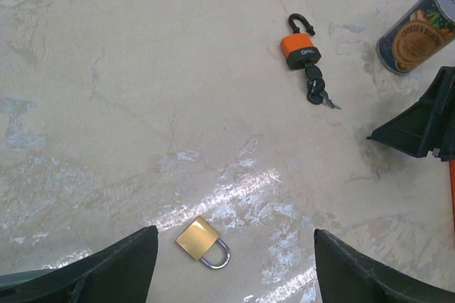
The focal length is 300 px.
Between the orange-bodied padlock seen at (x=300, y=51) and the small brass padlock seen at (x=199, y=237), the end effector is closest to the small brass padlock.
